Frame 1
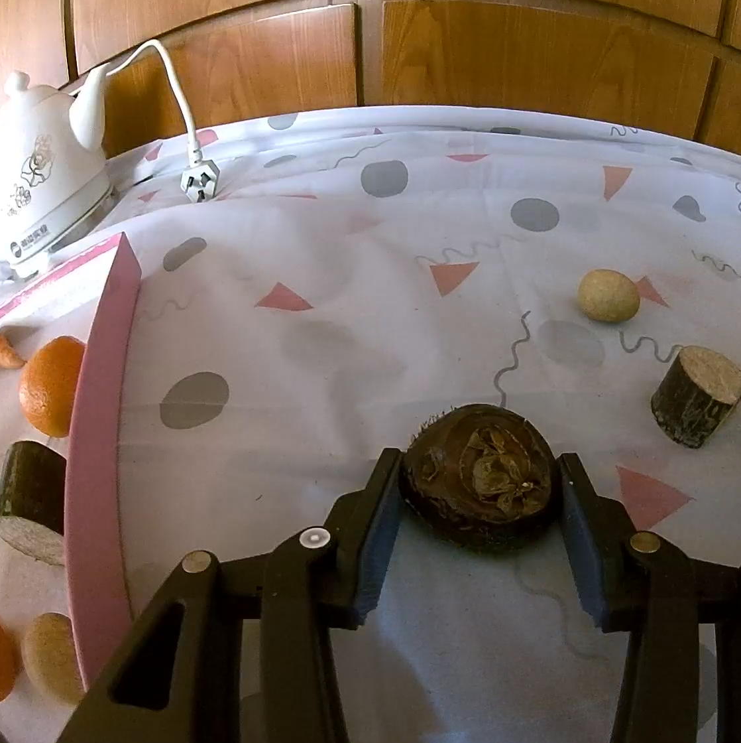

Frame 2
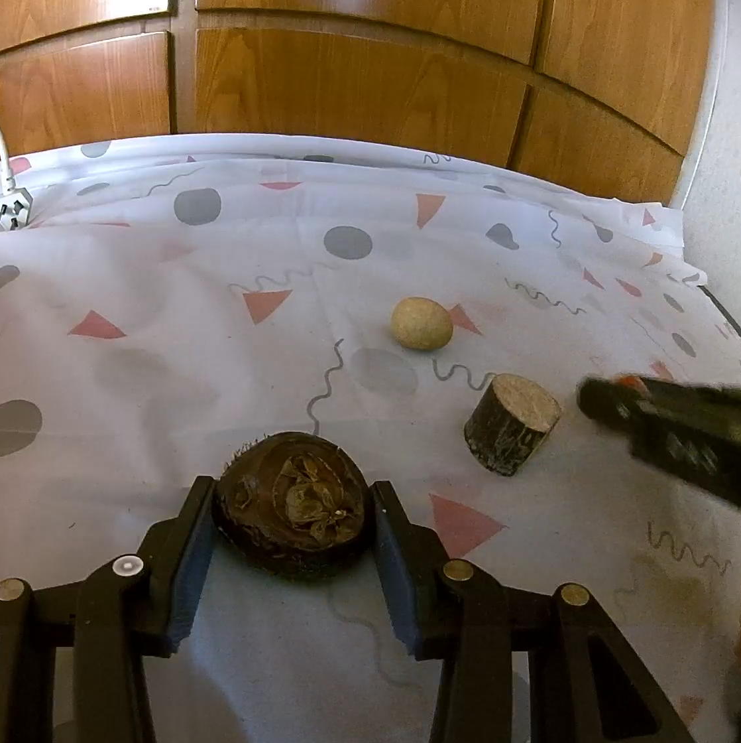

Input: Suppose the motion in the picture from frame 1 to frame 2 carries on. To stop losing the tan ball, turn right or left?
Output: left
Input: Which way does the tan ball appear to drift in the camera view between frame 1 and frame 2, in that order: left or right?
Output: left
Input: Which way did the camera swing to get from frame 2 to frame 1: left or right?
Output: left
